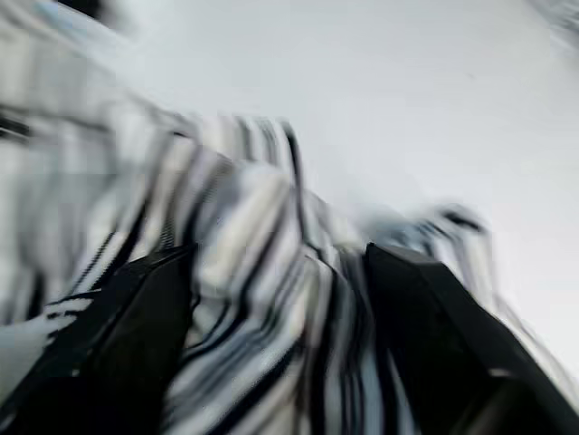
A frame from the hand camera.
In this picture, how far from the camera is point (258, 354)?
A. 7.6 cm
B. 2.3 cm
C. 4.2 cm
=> A
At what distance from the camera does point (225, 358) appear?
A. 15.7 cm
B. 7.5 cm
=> B
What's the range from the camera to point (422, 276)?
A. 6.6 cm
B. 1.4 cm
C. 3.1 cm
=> A
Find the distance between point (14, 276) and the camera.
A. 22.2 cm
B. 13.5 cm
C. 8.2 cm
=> C
